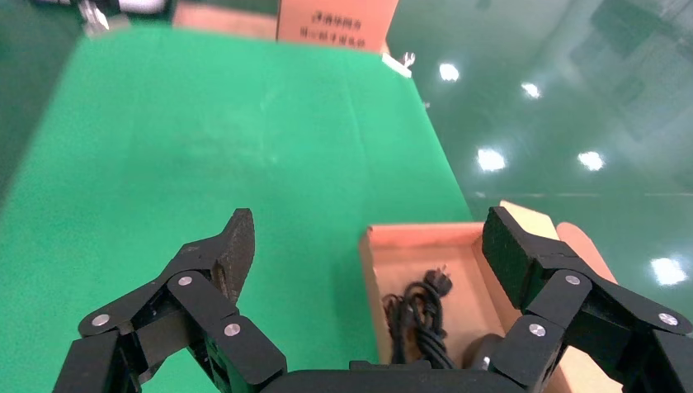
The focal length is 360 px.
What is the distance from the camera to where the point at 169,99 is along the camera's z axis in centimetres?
55.4

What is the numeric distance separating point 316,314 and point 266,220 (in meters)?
0.138

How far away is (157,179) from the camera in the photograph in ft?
1.510

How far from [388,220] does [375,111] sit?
247mm

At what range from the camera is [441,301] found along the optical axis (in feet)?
1.414

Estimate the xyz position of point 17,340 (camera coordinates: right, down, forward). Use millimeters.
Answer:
(-295, 129, 320)

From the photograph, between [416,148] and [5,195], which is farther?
[416,148]

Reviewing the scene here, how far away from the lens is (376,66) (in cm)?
74.6

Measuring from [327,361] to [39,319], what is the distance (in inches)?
10.84

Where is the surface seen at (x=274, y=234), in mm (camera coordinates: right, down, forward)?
(-90, 47, 449)

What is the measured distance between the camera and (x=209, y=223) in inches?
17.28

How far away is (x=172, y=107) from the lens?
1.789 feet

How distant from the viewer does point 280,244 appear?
0.440 metres

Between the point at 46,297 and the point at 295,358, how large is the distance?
0.249 meters

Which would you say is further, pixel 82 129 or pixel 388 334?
pixel 82 129

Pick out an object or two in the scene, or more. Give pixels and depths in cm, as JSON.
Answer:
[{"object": "printed carton", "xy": [337, 20], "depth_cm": 139.3}]

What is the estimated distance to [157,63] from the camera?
1.965ft

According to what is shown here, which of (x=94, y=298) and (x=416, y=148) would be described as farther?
(x=416, y=148)
